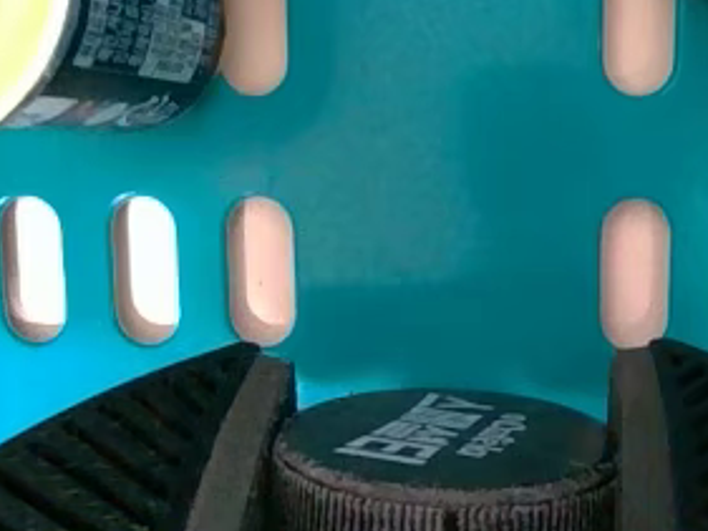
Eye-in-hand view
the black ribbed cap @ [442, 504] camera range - 9.5 centimetres
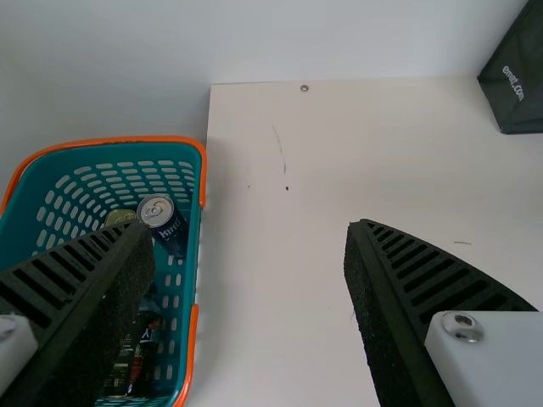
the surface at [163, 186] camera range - 59.4 centimetres
